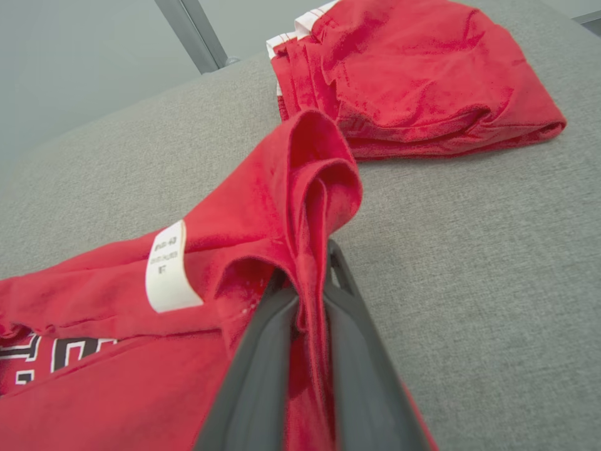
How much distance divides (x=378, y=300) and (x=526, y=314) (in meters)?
0.07

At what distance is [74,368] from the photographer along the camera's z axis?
17.1 centimetres

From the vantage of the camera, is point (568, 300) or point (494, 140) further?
point (494, 140)

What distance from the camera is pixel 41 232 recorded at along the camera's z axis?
27.3 centimetres

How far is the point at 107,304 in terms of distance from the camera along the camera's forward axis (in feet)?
0.54

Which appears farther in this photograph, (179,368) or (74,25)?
(74,25)

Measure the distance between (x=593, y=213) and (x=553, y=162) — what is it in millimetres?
35

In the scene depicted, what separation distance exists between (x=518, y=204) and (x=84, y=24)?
2.447ft

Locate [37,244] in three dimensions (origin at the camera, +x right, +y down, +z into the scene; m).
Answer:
(-0.231, 0.017, 0.264)

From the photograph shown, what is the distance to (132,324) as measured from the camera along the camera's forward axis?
6.38 inches

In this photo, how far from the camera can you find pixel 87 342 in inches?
7.02

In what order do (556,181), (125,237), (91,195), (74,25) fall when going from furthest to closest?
1. (74,25)
2. (91,195)
3. (125,237)
4. (556,181)

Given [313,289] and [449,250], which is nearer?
[313,289]

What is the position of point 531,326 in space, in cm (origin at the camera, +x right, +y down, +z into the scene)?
(10.2, 4.4, 13.4)

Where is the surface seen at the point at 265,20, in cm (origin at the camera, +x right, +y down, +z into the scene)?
(-6.7, -39.9, 59.0)

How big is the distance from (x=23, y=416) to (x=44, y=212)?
194mm

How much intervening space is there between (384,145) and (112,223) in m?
0.22

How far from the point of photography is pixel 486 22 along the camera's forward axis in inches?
7.86

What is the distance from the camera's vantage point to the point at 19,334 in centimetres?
20.1

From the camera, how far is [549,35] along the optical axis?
23.4 centimetres

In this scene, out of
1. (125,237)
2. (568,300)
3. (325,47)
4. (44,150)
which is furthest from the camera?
(44,150)

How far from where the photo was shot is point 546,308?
0.14m

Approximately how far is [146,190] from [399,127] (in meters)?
0.20
